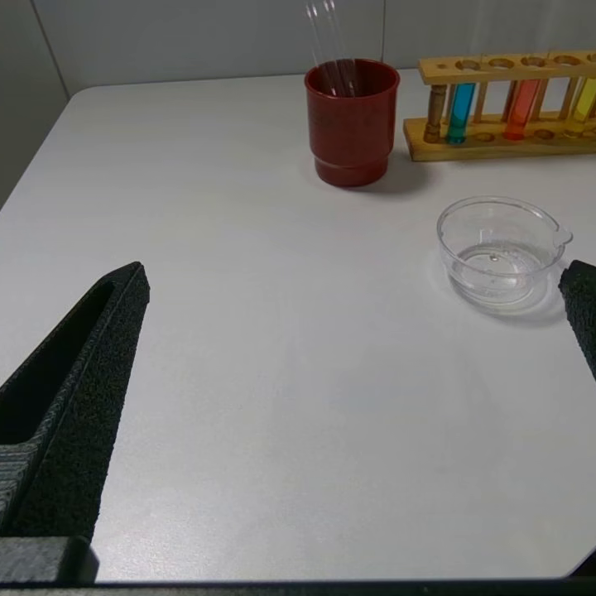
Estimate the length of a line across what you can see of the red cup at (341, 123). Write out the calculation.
Actual size ≈ 7.4 cm
Edge pixels: (309, 126), (395, 119)
Apparent size = √((395 − 309)² + (126 − 119)²) = 86 px
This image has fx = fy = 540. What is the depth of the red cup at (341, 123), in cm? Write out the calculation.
Depth = focal length × actual size / apparent size = 540 × 7.4 / 86 = 46.5 cm
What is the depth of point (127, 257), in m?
0.432
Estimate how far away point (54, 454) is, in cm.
7.6
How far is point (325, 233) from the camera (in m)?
0.441
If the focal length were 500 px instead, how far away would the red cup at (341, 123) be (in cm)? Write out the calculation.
Depth = focal length × actual size / apparent size = 500 × 7.4 / 86 = 43.0 cm
